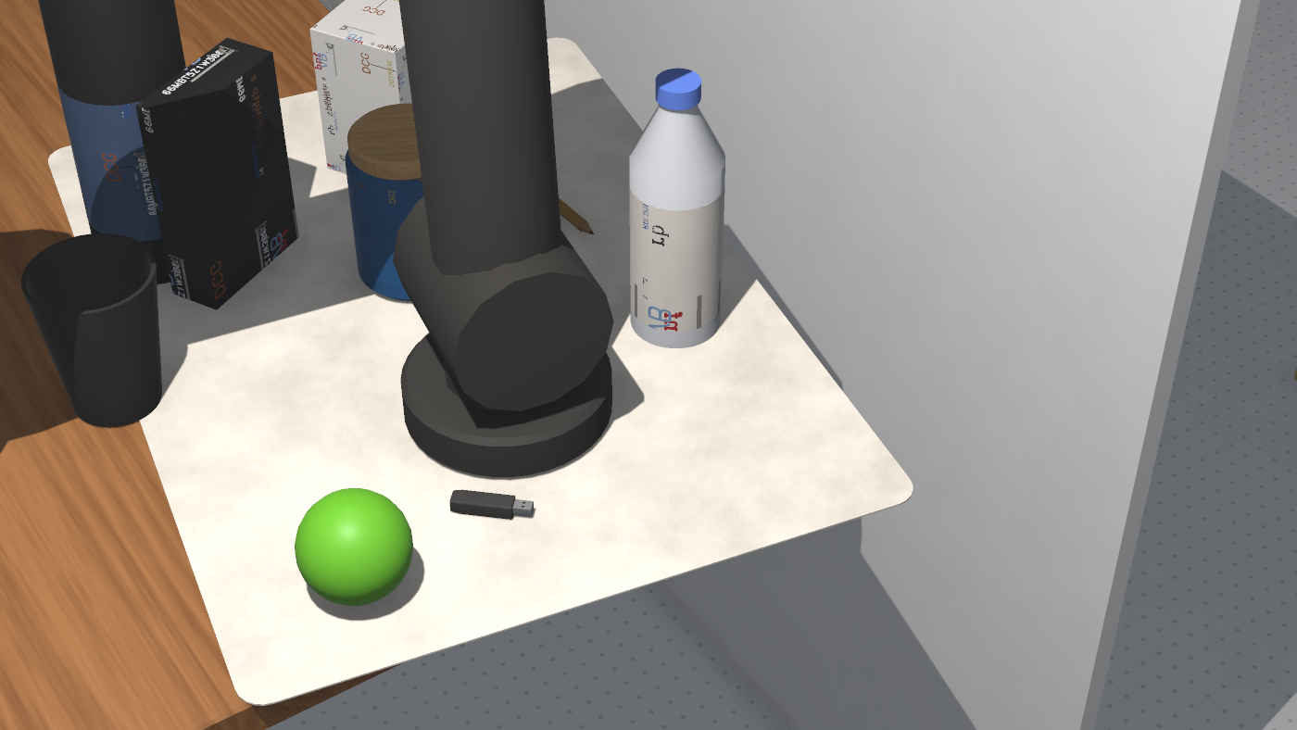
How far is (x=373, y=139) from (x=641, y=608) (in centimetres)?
120.2

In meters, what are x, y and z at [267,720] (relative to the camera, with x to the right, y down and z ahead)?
(-0.224, 0.209, 1.170)

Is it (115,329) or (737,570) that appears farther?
(737,570)

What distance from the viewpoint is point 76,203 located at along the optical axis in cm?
152.7

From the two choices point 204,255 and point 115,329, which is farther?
point 204,255

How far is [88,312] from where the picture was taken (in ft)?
4.116

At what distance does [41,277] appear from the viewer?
130.3 centimetres

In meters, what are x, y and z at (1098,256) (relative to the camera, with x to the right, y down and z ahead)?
(0.347, -0.084, 1.534)

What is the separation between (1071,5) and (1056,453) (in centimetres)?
40.5

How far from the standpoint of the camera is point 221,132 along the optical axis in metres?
1.364

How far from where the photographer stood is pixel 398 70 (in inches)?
57.76

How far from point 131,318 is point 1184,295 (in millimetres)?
760

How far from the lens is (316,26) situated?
1.482 metres

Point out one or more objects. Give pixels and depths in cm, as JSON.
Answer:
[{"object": "plug", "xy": [489, 504], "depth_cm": 126.2}, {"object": "ball", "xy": [354, 547], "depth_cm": 116.4}]

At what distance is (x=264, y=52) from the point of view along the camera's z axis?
1386 mm

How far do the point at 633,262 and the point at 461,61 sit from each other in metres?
0.288

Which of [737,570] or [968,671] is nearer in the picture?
[968,671]

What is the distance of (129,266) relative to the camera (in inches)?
52.14
